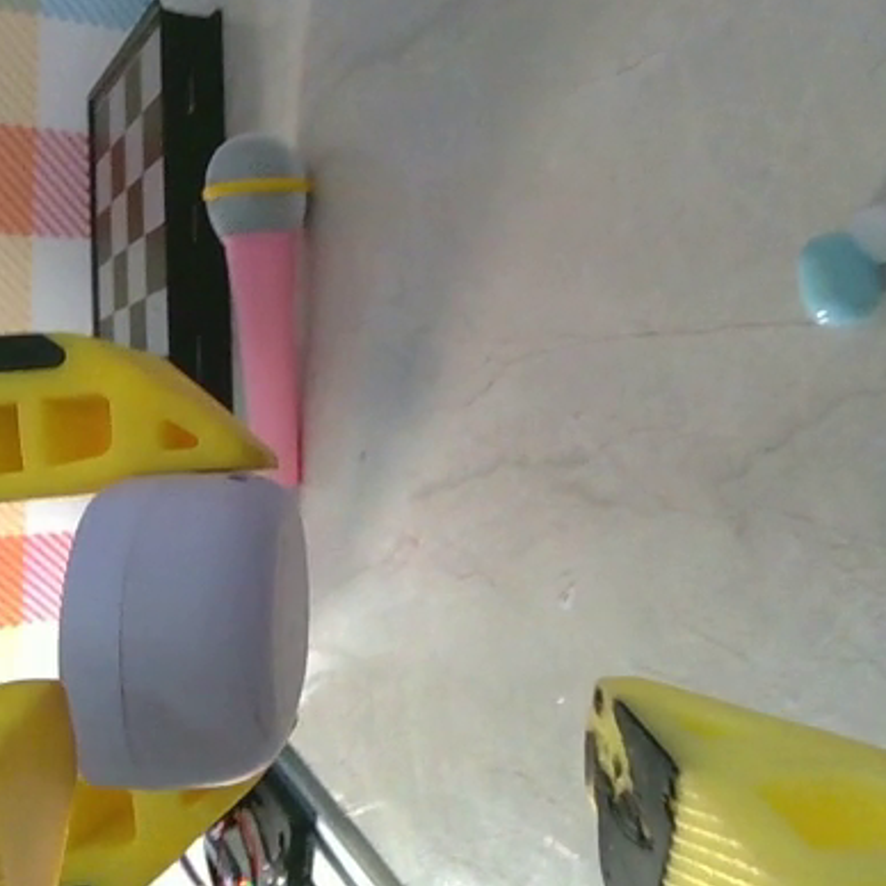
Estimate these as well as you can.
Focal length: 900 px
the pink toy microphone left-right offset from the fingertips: left 3.0 centimetres
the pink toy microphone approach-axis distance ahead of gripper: 35.8 centimetres
